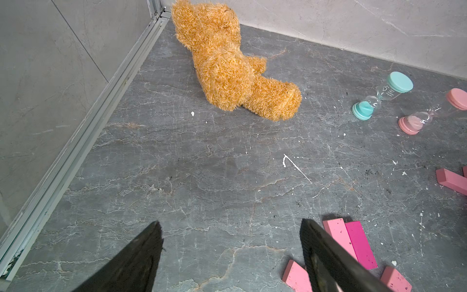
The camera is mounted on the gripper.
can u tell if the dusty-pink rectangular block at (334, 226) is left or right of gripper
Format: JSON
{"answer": "right"}

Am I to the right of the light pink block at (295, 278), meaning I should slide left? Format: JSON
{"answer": false}

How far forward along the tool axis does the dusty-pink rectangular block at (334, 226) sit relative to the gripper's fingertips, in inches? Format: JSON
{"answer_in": 4.4}

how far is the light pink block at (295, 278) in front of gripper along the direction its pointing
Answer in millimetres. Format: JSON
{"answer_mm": 59}

